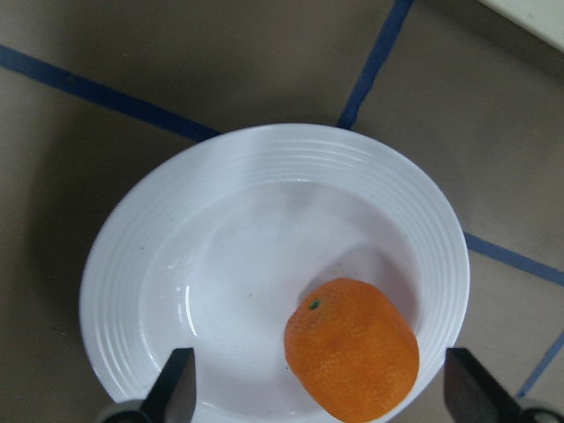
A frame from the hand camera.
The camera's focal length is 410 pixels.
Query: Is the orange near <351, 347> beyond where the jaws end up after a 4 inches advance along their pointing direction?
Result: no
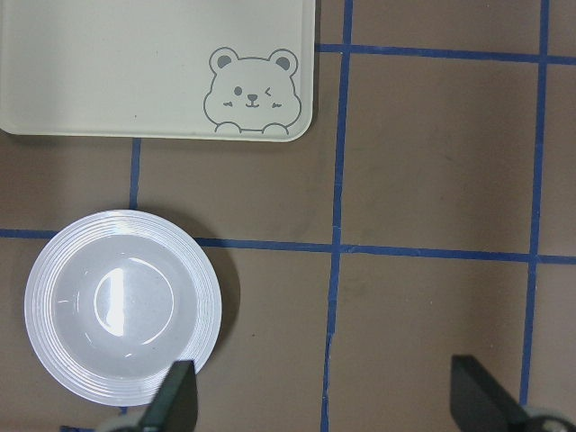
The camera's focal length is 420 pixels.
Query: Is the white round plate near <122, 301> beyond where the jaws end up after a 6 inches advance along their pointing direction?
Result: yes
